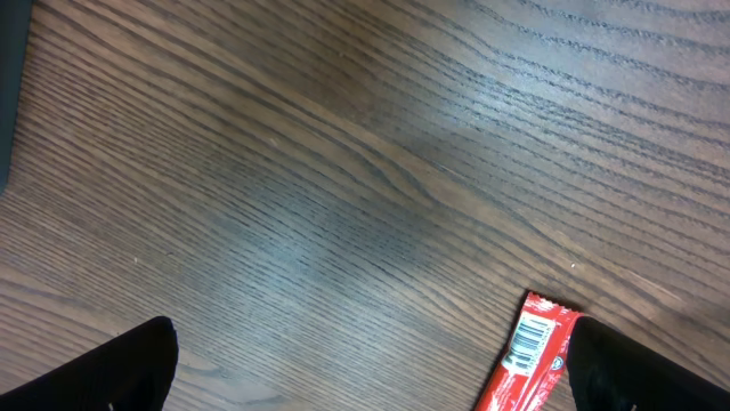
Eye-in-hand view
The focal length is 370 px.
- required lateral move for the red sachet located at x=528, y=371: Right
